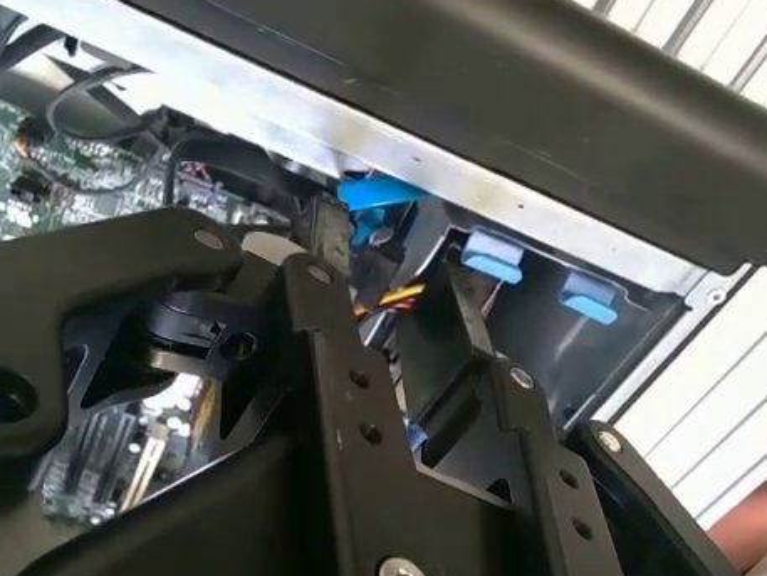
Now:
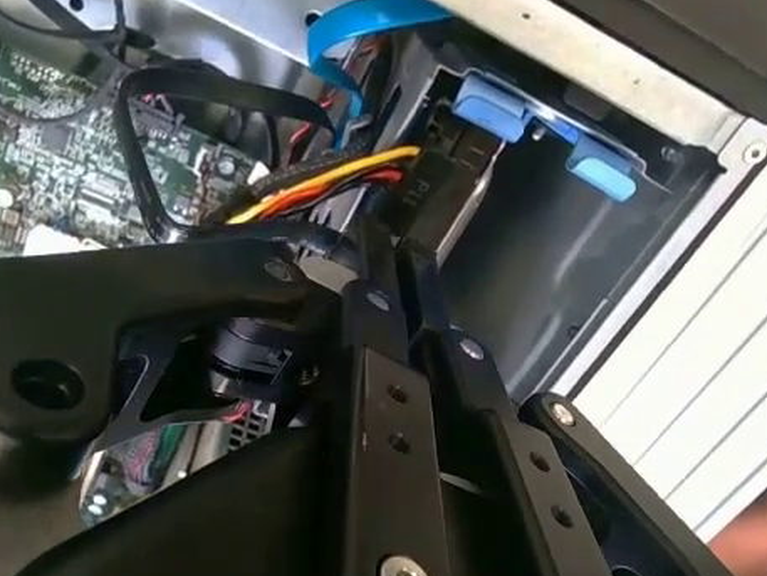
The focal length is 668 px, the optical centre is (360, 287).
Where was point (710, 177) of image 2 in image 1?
[680, 311]
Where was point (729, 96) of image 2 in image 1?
[692, 255]
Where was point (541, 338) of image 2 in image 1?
hidden
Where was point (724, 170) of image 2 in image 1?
[690, 308]
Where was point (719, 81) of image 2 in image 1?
[683, 247]
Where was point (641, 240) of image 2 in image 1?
[625, 347]
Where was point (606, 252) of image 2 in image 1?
[597, 345]
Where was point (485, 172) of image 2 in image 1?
[491, 294]
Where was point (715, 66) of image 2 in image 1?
[680, 236]
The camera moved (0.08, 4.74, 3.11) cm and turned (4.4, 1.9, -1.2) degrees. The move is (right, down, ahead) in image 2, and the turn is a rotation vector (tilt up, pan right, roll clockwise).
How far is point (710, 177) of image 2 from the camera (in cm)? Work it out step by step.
Match in image 1: (680, 311)
Lens distortion: small
Without the rotation = (680, 311) rotated by (-4.4, -1.9, 1.2) degrees = (654, 368)
Shift in y = 368 - 177 = 191 px
Pixels from centre = 368 - 287 = 81 px
Depth = (focal length * move down - pixels from centre * move ahead) / shift = (668 * 4.74 - 81 * 3.11) / 191 = (3166.32 - 251.91) / 191 = 2914.41 / 191 = 15.3 cm
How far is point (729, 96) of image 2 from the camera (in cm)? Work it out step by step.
Match in image 1: (692, 255)
Lens distortion: small
Without the rotation = (692, 255) rotated by (-4.4, -1.9, 1.2) degrees = (665, 313)
Shift in y = 313 - 96 = 217 px
Pixels from centre = 313 - 287 = 26 px
Depth = (focal length * move down - pixels from centre * move ahead) / shift = (668 * 4.74 - 26 * 3.11) / 217 = (3166.32 - 80.86) / 217 = 3085.46 / 217 = 14.2 cm
